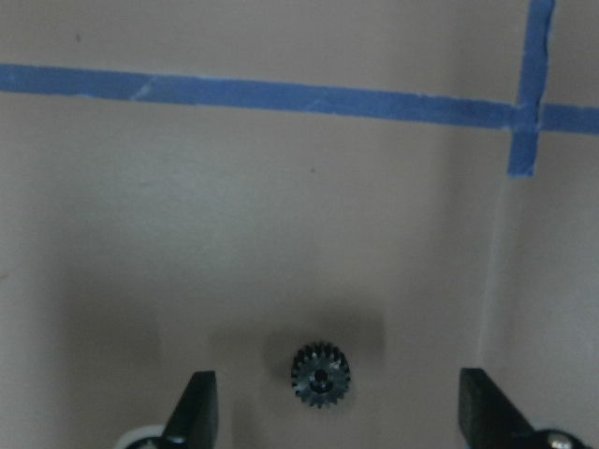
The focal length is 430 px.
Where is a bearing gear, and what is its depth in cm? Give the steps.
Position in the image: (321, 369)
Edge pixels: (316, 343), (324, 404)
Span in the image = sqrt((324 - 316)**2 + (404 - 343)**2) = 62 px
Real span ~ 2.2 cm
Distance = focal length * real span / span in the image = 430 * 2.2 / 62 = 15.3 cm
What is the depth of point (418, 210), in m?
0.162
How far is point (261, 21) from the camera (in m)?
0.154
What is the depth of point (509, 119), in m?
0.159
